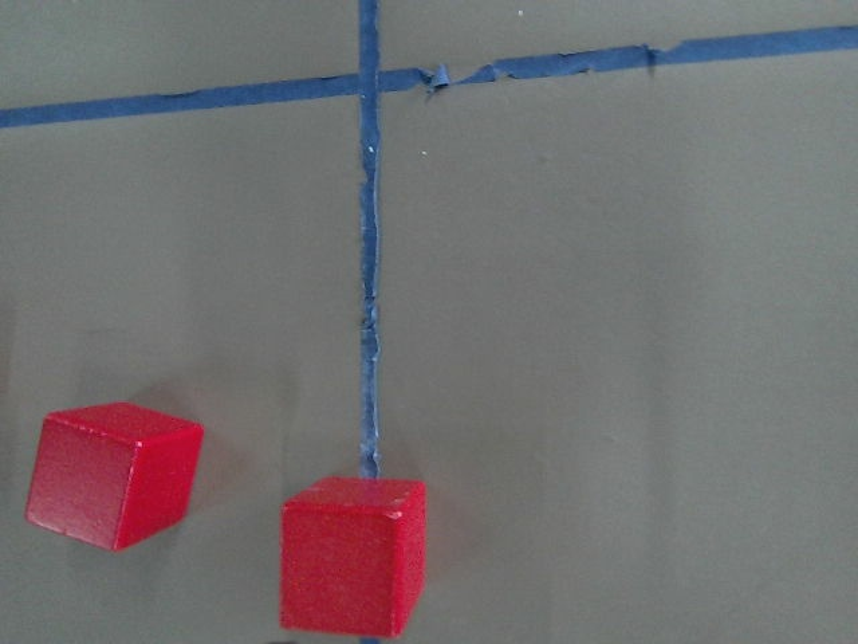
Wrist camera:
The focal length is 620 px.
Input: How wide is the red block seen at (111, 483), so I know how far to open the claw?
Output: Maybe 6.7 cm.
